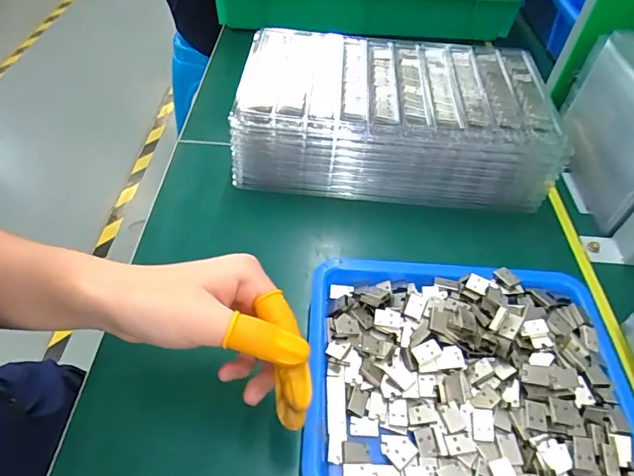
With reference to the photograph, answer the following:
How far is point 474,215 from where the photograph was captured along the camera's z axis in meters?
0.436

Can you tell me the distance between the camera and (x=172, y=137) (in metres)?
1.781

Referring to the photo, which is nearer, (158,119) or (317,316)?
(317,316)

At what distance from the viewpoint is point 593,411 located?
0.939 feet

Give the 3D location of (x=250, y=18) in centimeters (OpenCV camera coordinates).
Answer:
(-9.3, -30.5, 61.9)

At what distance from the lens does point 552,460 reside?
26.3cm

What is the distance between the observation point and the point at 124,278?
245mm

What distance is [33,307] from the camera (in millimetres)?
261

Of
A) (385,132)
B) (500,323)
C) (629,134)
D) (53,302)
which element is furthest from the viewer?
(629,134)

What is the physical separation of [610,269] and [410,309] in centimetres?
21.3

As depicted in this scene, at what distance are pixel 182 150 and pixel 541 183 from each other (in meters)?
0.357

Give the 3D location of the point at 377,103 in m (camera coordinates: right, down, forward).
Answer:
(0.056, -0.124, 0.412)

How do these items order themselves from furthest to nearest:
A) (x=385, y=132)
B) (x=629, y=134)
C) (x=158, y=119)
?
(x=158, y=119)
(x=629, y=134)
(x=385, y=132)

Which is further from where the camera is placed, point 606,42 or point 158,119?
point 158,119

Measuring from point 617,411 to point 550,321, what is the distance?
0.219 feet

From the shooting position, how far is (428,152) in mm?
397

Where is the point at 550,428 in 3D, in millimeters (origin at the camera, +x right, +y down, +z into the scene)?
(144, 117, 274)

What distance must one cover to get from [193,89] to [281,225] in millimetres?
936

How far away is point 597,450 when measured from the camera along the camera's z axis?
0.894 feet

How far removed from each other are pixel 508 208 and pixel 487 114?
0.303 ft

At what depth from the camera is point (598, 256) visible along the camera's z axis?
40.1 centimetres

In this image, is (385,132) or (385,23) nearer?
(385,132)

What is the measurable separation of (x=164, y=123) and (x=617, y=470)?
1.800 metres
